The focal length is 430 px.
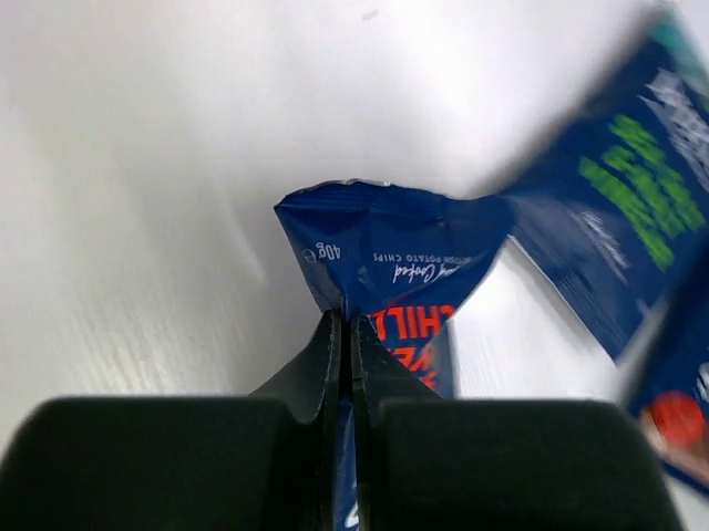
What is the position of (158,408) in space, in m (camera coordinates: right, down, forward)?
(-0.015, 0.011, 0.033)

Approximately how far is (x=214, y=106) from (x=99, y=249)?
9.1cm

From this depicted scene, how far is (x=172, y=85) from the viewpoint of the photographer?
215mm

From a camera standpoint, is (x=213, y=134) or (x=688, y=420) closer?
(x=213, y=134)

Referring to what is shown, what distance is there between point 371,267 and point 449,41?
17.9cm

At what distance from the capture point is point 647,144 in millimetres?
253

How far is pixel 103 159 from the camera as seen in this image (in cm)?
20.7

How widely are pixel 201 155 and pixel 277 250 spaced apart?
62 mm

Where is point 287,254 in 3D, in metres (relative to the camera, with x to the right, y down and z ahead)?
(-0.037, -0.008, 0.231)

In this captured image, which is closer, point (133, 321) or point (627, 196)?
point (133, 321)

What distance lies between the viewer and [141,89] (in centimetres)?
21.1

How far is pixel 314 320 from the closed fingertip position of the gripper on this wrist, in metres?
0.088

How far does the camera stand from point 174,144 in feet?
0.707

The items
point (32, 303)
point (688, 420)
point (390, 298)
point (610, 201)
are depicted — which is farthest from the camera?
point (688, 420)

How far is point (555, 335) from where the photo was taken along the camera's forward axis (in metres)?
0.274

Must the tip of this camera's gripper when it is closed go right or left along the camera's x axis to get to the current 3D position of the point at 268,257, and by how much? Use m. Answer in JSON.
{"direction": "left", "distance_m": 0.044}

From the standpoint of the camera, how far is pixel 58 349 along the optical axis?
20.3 centimetres

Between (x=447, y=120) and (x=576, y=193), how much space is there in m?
0.085

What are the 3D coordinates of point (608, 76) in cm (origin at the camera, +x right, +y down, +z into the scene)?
(16.4, -12.6, 27.8)

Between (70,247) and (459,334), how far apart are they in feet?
0.690

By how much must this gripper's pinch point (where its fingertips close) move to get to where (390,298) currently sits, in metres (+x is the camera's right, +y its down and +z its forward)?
(0.014, -0.009, 0.007)

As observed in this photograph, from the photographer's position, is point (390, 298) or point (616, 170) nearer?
point (390, 298)

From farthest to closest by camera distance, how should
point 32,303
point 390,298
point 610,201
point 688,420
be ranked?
point 688,420 → point 610,201 → point 32,303 → point 390,298

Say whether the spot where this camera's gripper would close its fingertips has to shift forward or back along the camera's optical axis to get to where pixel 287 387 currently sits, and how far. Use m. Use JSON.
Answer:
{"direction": "back", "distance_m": 0.066}

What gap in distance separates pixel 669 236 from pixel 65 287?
33.3cm

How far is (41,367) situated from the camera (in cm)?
20.1

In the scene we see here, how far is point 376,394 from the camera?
80 mm
